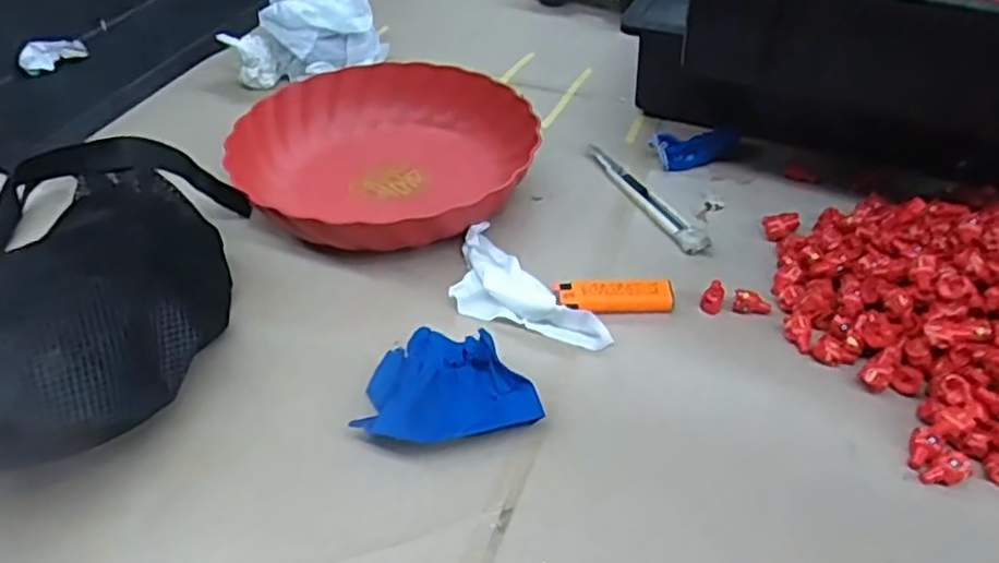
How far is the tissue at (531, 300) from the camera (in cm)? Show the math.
Endpoints: (467, 230), (604, 349)
Physical size ~ 12.5 cm
Size in the image = sqrt((604 - 467)**2 + (349 - 230)**2) = 181 px
Focal length ~ 720 px
Depth = focal length * physical size / size in the image = 720 * 12.5 / 181 = 49.7 cm
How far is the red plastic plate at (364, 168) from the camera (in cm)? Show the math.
Endpoints: (223, 144), (540, 144)
Physical size ~ 26.3 cm
Size in the image = 540 - 223 = 317 px
Depth = focal length * physical size / size in the image = 720 * 26.3 / 317 = 59.7 cm
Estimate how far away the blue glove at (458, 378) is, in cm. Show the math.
Endpoints: (349, 426), (536, 389)
Physical size ~ 11.7 cm
Size in the image = sqrt((536 - 349)**2 + (426 - 389)**2) = 191 px
Depth = focal length * physical size / size in the image = 720 * 11.7 / 191 = 44.1 cm
